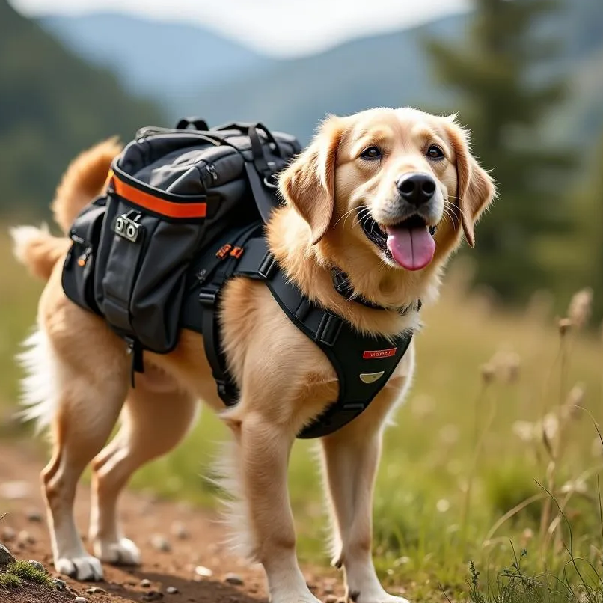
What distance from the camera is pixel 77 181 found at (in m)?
4.52

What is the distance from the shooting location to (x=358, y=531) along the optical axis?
370 cm

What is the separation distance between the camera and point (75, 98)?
164 feet

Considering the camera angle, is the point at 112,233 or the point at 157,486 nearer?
the point at 112,233

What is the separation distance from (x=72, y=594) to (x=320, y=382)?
1.30 m

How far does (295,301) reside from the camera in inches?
134

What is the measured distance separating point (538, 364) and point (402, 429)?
268 cm

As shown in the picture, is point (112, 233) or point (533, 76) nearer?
point (112, 233)

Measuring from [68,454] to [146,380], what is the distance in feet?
1.73

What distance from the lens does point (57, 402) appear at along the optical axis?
163 inches

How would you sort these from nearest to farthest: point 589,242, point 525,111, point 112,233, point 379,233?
1. point 379,233
2. point 112,233
3. point 525,111
4. point 589,242

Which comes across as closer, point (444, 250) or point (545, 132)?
point (444, 250)

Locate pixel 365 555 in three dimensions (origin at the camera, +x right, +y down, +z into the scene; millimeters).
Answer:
(270, 1075, 3710)

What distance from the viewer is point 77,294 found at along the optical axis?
13.3ft

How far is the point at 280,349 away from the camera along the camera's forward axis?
3.37 m

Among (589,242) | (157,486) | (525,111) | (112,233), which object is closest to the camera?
(112,233)

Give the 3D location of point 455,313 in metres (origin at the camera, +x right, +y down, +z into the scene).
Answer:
(2.13, 0.17, 12.16)

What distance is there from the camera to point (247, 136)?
13.8ft

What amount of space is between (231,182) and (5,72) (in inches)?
1839

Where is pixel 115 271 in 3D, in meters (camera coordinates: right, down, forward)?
(-0.81, -0.13, 3.79)

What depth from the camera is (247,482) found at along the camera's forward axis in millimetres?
3518

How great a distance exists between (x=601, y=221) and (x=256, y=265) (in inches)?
1376

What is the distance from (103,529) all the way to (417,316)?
205cm
